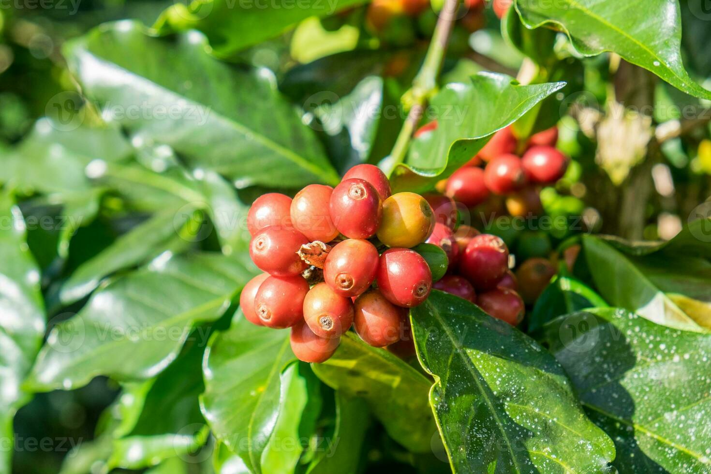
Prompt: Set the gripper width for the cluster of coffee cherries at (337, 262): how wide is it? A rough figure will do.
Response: roughly 5 cm

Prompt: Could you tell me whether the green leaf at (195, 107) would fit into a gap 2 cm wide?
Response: no

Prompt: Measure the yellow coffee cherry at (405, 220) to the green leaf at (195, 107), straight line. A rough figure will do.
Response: Looks like 11 cm.

